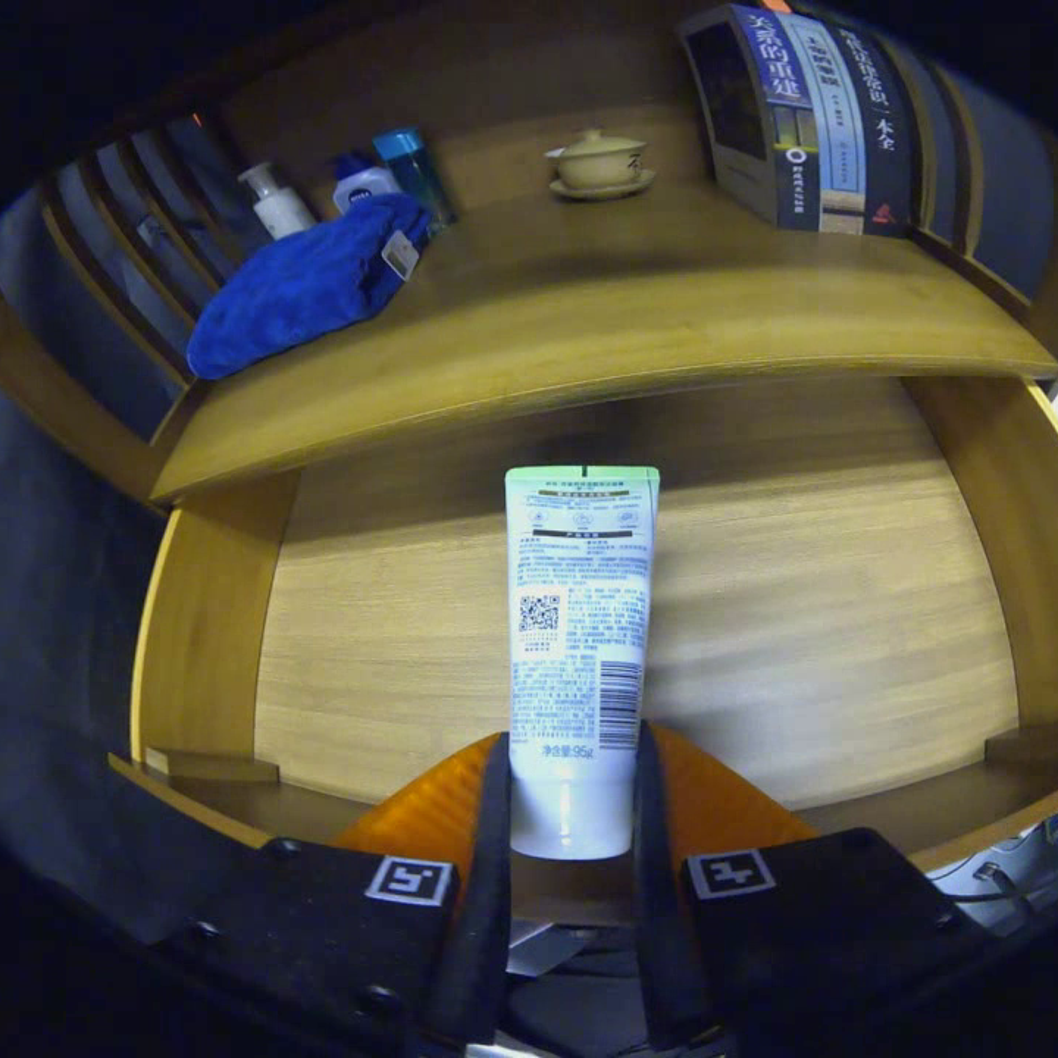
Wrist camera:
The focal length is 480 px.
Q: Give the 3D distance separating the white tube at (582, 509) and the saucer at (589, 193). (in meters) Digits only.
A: 0.355
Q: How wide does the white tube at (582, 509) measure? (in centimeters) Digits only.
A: 3.4
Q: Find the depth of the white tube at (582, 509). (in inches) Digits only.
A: 4.9
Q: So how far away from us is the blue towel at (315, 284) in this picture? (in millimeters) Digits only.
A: 212
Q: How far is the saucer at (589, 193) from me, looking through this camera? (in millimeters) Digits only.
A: 284
